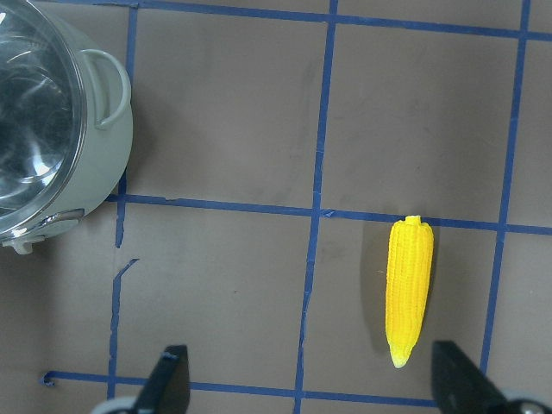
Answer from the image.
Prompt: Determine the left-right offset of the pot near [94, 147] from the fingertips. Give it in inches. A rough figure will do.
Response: Left by 7in.

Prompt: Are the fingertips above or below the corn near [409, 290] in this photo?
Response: Below.

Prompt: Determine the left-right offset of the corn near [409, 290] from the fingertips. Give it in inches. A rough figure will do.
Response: Right by 5in.

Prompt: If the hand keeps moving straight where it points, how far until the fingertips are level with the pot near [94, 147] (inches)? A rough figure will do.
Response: Around 9in.

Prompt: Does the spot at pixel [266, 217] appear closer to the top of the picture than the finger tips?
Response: Yes.

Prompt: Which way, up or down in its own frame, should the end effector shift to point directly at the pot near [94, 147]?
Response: Up.

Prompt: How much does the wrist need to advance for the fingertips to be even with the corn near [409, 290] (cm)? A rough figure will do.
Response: Around 30cm.

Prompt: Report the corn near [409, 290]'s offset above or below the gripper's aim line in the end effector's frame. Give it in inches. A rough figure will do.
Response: Down by 3in.

